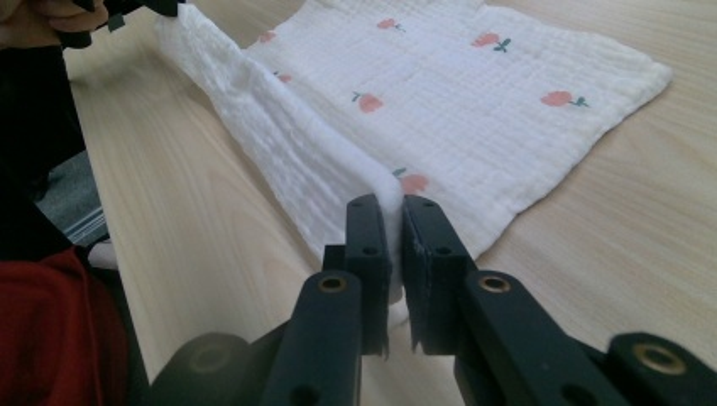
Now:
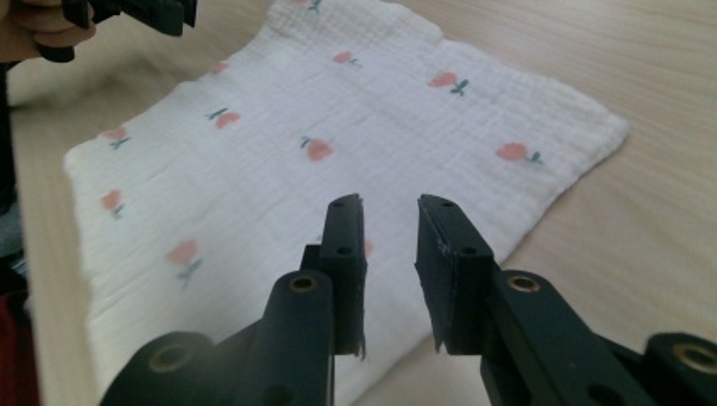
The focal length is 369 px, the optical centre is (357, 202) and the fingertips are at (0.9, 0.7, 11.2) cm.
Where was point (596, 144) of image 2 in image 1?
[640, 89]
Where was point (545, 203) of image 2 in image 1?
[591, 140]
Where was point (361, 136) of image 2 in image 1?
[409, 90]
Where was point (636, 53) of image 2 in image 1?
[679, 8]
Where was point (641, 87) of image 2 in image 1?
[685, 38]
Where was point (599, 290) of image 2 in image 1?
[645, 212]
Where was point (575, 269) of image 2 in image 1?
[622, 195]
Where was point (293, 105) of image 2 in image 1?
[341, 66]
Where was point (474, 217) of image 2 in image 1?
[522, 154]
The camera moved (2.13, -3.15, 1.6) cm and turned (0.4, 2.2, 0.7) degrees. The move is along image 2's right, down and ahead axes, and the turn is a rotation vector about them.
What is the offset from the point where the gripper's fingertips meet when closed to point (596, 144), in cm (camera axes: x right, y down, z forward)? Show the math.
In image 1: (640, 89)
Lens distortion: small
With the camera's turn undone = (640, 89) rotated by (-0.4, -2.2, -0.7) degrees = (616, 92)
Shift in y = 92 - 144 = -52 px
Pixels from centre = 92 - 202 = -110 px
Depth = (focal length × move down - pixels from centre × move ahead) / shift = (369 × (-3.15) - (-110) × 1.6) / (-52) = (-1162.35 - (-176)) / (-52) = -986.35 / (-52) = 19.0 cm
Right of the camera ≈ 12.5 cm
Down from the camera ≈ -3.0 cm
Offset = (right, down, depth) - fingertips = (12.5, -3.0, 19.0) - (0.9, 0.7, 11.2) = (11.6, -3.7, 7.8) cm
Would closing now pinch that exact spot? no
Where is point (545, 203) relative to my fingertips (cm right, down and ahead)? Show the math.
In image 1: (591, 140)
Lens distortion: small
With the camera's turn undone = (591, 140) rotated by (-0.4, -2.2, -0.7) degrees = (571, 141)
Shift in y = 141 - 203 = -62 px
Pixels from centre = 141 - 202 = -61 px
Depth = (focal length × move down - pixels from centre × move ahead) / shift = (369 × (-3.15) - (-61) × 1.6) / (-62) = (-1162.35 - (-97.6)) / (-62) = -1064.75 / (-62) = 17.2 cm
Right of the camera = (x - centre x) × depth / focal length = (545 - 357) × 17.2 / 369 = 8.8 cm
Down from the camera = (y - centre y) × depth / focal length = (203 - 202) × 17.2 / 369 = 0.0 cm
Offset = (right, down, depth) - fingertips = (8.8, 0.0, 17.2) - (0.9, 0.7, 11.2) = (7.9, -0.7, 6.0) cm
Would closing now pinch that exact spot? no
